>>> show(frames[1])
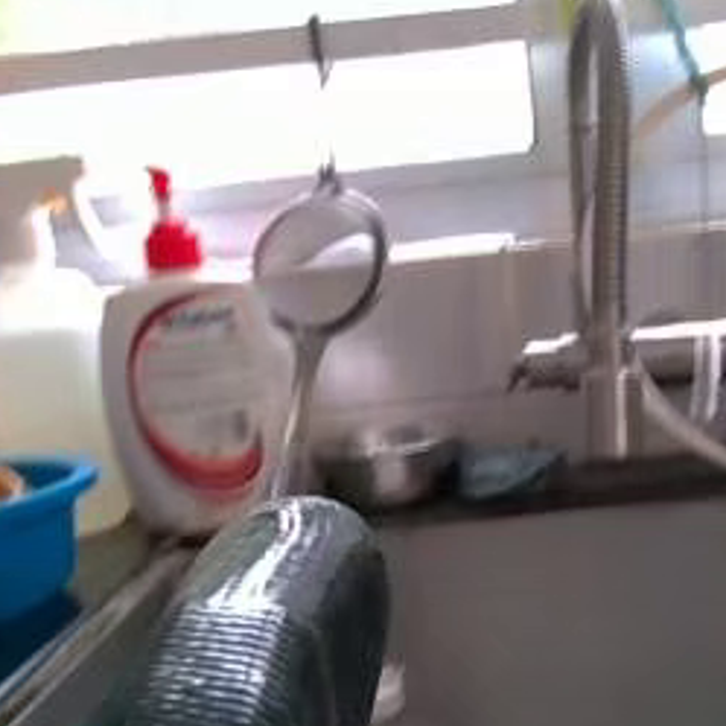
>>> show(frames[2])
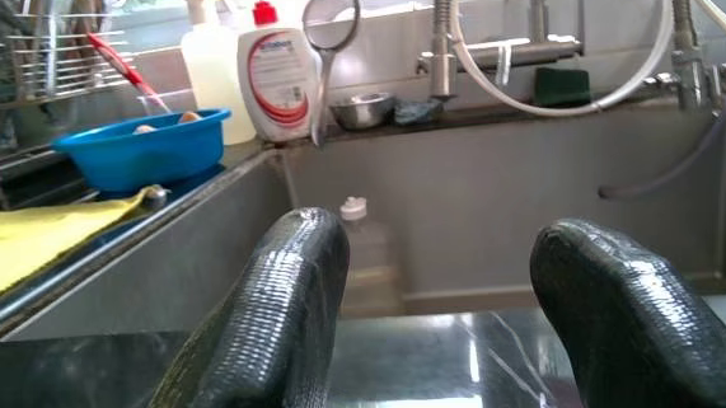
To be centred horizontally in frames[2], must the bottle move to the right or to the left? Right
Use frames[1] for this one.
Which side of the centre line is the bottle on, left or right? Left
